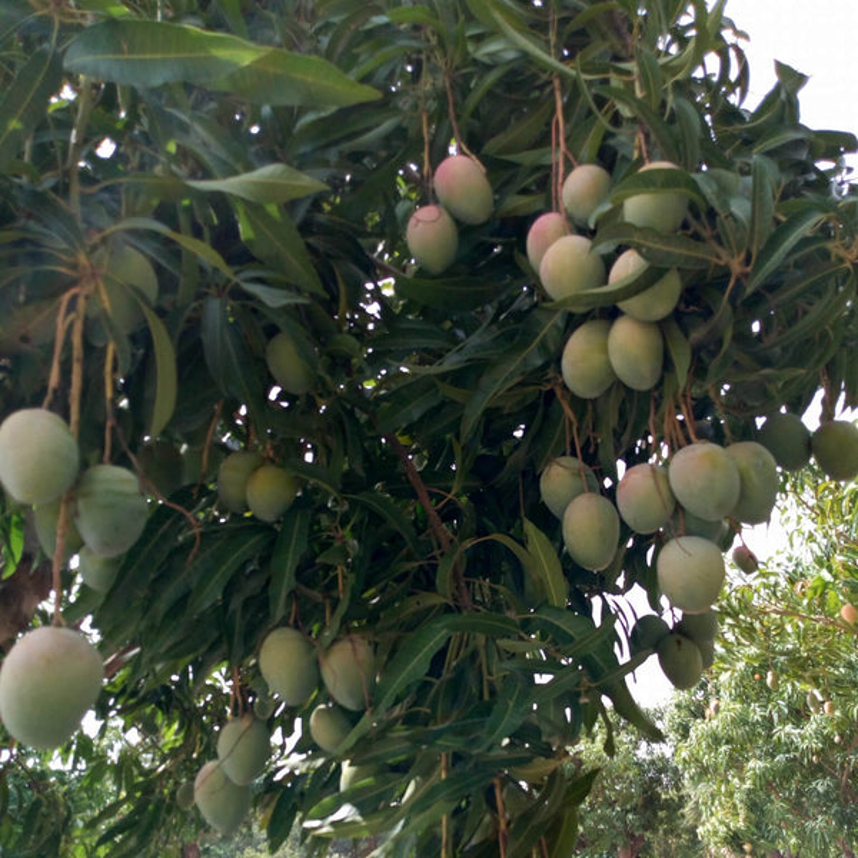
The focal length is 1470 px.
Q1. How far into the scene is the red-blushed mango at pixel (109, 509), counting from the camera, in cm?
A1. 167.2 cm

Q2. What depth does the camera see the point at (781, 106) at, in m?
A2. 2.309 m

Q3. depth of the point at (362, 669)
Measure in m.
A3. 2.212 m

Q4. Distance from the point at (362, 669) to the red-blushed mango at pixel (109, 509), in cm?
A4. 65.9 cm

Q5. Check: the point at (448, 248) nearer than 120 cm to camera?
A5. no

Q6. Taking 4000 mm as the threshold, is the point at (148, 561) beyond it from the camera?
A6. no

